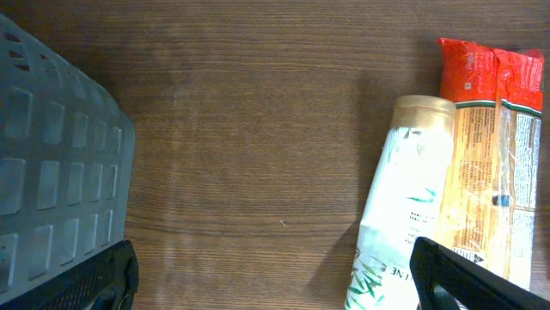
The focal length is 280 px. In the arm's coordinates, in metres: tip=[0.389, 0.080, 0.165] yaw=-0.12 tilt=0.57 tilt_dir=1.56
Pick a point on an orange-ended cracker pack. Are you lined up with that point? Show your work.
Orange-ended cracker pack: pixel (491, 78)
Where the gripper would land: (286, 211)
Offset right in the image ≈ 0.171 m
Offset up in the image ≈ 0.113 m
Image right, in the arm's axes = (cos(yaw), sin(yaw)) = (cos(-0.12), sin(-0.12)) = (0.993, -0.120)
Image up, in the arm's axes = (-sin(yaw), cos(yaw)) = (0.120, 0.993)
Move = offset right × image right + offset up × image up = 0.171 × (0.993, -0.120) + 0.113 × (0.120, 0.993) = (0.183, 0.092) m
Goal = tip + move = (0.389, 0.080) + (0.183, 0.092) = (0.572, 0.172) m
Length of the move = √(0.183² + 0.092²) = 0.205 m
Lined up (within 0.02 m)? 0.205 ≥ 0.02, so no
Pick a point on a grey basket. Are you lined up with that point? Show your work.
Grey basket: pixel (67, 134)
Where the gripper would land: (286, 211)
Offset right in the image ≈ -0.131 m
Offset up in the image ≈ 0.053 m
Image right, in the arm's axes = (cos(yaw), sin(yaw)) = (cos(-0.12), sin(-0.12)) = (0.993, -0.120)
Image up, in the arm's axes = (-sin(yaw), cos(yaw)) = (0.120, 0.993)
Move = offset right × image right + offset up × image up = -0.131 × (0.993, -0.120) + 0.053 × (0.120, 0.993) = (-0.124, 0.068) m
Goal = tip + move = (0.389, 0.080) + (-0.124, 0.068) = (0.265, 0.148) m
Length of the move = √((-0.124)² + 0.068²) = 0.141 m
Lined up (within 0.02 m)? 0.141 ≥ 0.02, so no
